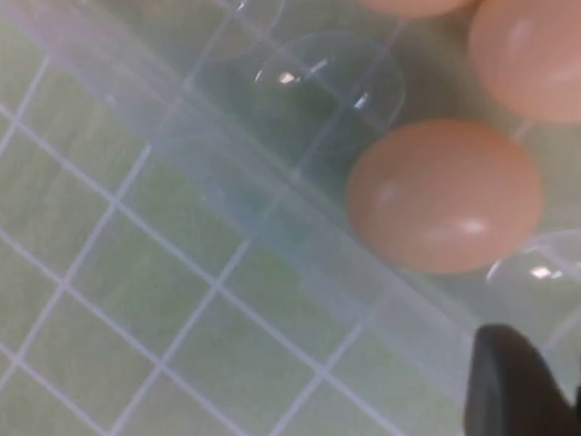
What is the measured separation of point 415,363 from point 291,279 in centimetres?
5.1

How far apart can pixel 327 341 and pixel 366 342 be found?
0.046ft

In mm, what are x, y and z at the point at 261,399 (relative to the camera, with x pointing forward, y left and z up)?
(264, 11, -67)

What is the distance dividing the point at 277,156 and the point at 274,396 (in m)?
0.09

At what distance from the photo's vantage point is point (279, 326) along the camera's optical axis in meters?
0.26

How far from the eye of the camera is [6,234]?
0.939ft

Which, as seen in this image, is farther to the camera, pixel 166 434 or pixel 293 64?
pixel 166 434

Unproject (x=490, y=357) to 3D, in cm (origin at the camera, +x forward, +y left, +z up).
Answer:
(10.2, -2.8, -2.0)

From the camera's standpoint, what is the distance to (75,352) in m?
0.28

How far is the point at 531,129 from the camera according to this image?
8.81 inches

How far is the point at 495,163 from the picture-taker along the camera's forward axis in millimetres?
197

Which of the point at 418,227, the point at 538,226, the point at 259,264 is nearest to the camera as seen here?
the point at 418,227

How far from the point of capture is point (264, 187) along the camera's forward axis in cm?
25.2

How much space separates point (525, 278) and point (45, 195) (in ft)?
0.58

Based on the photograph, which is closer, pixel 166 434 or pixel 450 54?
pixel 450 54

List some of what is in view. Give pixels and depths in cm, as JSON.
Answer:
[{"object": "egg", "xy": [445, 196], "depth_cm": 19.5}]

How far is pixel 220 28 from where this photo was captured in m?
0.25

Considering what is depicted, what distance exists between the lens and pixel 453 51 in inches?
8.96
